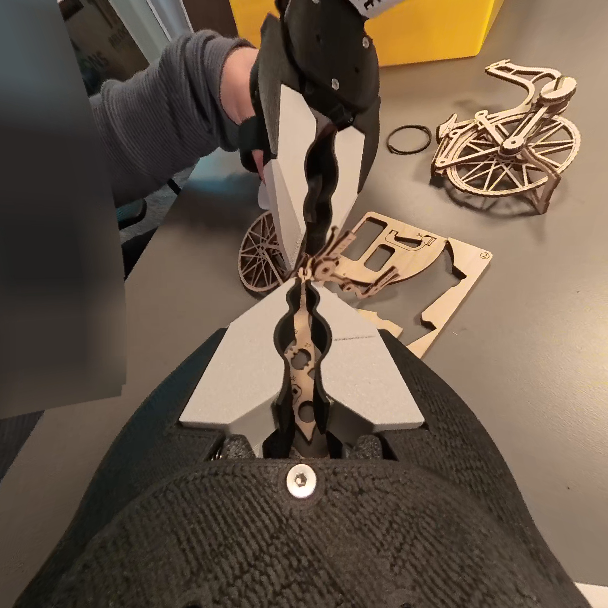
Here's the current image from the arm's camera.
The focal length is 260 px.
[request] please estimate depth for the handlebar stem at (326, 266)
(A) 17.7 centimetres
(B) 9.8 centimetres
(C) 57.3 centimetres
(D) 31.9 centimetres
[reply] A
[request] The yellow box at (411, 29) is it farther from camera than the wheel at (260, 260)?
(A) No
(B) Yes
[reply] B
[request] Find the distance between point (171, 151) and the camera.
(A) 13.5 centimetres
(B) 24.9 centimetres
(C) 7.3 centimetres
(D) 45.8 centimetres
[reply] B
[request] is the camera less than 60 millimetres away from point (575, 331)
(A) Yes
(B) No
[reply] B
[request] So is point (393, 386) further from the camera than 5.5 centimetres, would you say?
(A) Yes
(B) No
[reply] A
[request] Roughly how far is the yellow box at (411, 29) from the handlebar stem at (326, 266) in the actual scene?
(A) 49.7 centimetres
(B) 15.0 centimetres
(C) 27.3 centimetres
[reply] C
